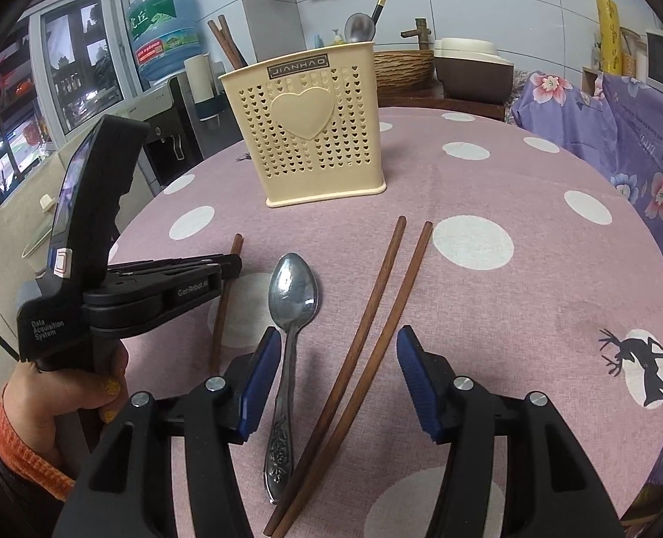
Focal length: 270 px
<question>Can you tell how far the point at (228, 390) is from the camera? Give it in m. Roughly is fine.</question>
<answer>Estimated at 0.08 m.</answer>
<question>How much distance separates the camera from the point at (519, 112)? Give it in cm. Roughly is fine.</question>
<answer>Roughly 49 cm.</answer>
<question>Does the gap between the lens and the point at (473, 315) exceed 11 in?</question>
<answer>No</answer>
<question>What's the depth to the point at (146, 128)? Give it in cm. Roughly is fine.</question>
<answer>Roughly 9 cm.</answer>
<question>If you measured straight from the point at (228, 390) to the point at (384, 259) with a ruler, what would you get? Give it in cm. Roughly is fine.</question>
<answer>roughly 15 cm</answer>
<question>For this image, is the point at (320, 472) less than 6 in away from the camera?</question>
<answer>Yes</answer>
